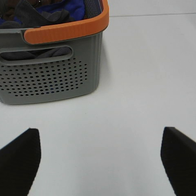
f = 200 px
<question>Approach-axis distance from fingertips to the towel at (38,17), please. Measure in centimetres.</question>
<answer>36.1</answer>
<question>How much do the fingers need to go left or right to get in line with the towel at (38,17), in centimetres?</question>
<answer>12.8 to the left</answer>
